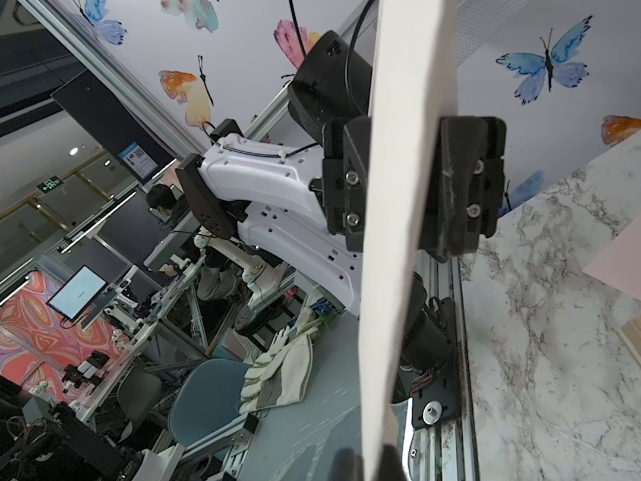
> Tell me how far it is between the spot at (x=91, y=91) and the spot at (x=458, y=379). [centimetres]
84.4 centimetres
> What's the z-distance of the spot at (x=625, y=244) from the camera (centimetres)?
44.9 centimetres
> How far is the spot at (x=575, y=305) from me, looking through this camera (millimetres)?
450 millimetres
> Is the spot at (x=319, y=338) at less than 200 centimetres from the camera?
yes
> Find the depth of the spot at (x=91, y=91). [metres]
0.841 metres
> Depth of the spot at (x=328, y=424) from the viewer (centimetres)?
65.0 centimetres
